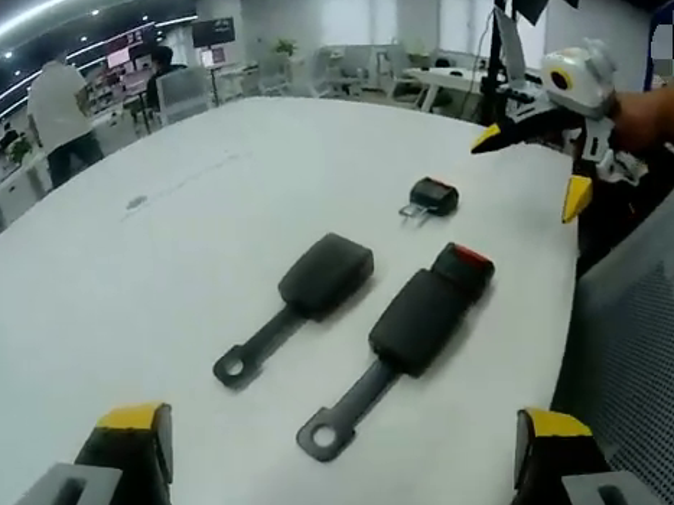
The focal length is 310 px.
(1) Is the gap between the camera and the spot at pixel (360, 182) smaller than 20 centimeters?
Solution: no
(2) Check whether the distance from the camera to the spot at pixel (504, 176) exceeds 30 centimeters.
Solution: yes
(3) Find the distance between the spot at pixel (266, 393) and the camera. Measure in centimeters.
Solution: 18.9 centimeters
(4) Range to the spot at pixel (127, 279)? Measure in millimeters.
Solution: 277 millimeters
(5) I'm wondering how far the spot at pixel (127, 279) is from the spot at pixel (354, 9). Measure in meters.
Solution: 4.965 meters
